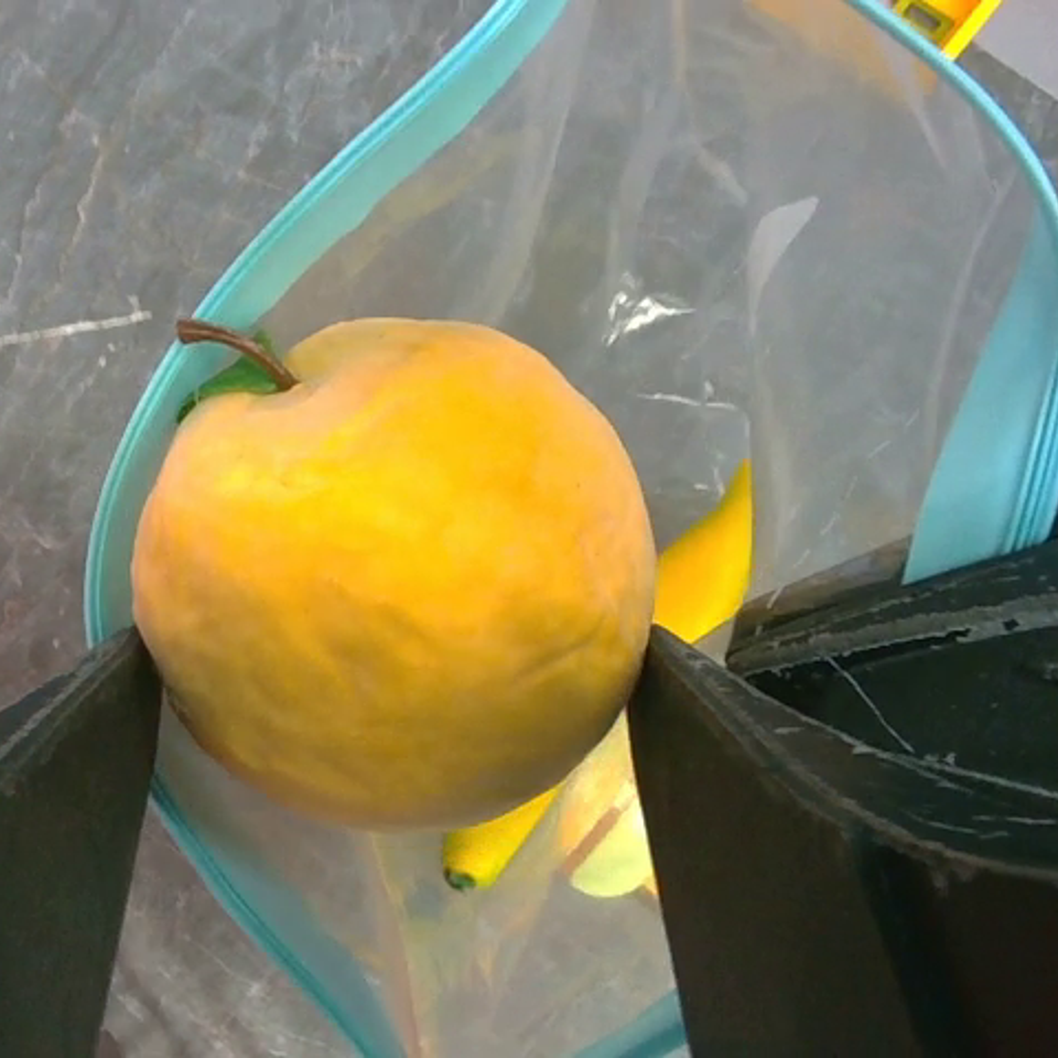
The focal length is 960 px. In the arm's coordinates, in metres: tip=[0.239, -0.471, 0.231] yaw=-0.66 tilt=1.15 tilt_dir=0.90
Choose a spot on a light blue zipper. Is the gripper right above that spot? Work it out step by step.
Light blue zipper: at (999, 419)
Going straight down, the gripper lands at: (392, 650)
Offset right in the image ≈ 0.069 m
Offset up in the image ≈ 0.018 m
Image right, in the arm's axes = (cos(yaw), sin(yaw)) = (cos(-0.66), sin(-0.66)) = (0.790, -0.613)
Image up, in the arm's axes = (-sin(yaw), cos(yaw)) = (0.613, 0.790)
Move = offset right * image right + offset up * image up = 0.069 * (0.790, -0.613) + 0.018 * (0.613, 0.790) = (0.066, -0.028) m
Goal = tip + move = (0.239, -0.471) + (0.066, -0.028) = (0.305, -0.499) m
Length of the move = sqrt(0.066^2 + (-0.028)^2) = 0.072 m
Lined up (within 0.02 m)? 0.072 >= 0.02, so no
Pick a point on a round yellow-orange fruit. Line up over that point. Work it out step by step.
Round yellow-orange fruit: at (393, 569)
Going straight down, the gripper lands at: (392, 650)
Offset right in the image ≈ 0.000 m
Offset up in the image ≈ 0.004 m
Image right, in the arm's axes = (cos(yaw), sin(yaw)) = (cos(-0.66), sin(-0.66)) = (0.790, -0.613)
Image up, in the arm's axes = (-sin(yaw), cos(yaw)) = (0.613, 0.790)
Move = offset right * image right + offset up * image up = 0.000 * (0.790, -0.613) + 0.004 * (0.613, 0.790) = (0.002, 0.003) m
Goal = tip + move = (0.239, -0.471) + (0.002, 0.003) = (0.241, -0.468) m
Length of the move = sqrt(0.002^2 + 0.003^2) = 0.004 m
Lined up to begin with (within 0.02 m)? 0.004 < 0.02, so yes
